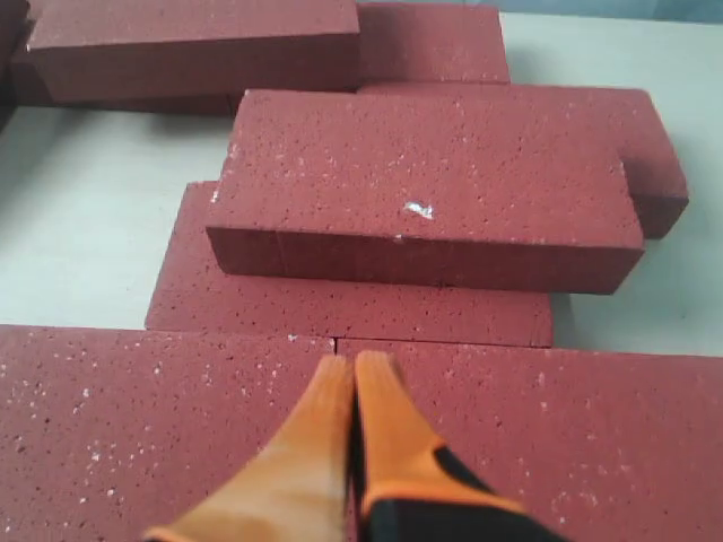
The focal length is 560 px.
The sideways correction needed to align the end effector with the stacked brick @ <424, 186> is 4.0 centimetres to the right.
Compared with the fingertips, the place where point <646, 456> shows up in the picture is lower.
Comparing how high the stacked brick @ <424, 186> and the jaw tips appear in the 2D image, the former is higher.
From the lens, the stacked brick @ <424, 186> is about 31.8 centimetres away.
